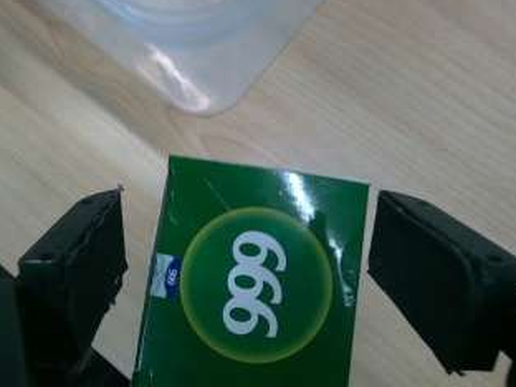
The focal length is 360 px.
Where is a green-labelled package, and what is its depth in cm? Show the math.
Position in the image: (248, 311)
Edges: (153, 271), (356, 296)
Span in the image = √((356 − 153)² + (296 − 271)²) = 205 px
Physical span ≈ 7.2 cm
Distance = focal length × physical span / span in the image = 360 × 7.2 / 205 = 12.6 cm
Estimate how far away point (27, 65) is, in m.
0.225
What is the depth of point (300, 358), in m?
0.122
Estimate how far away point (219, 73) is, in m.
0.218
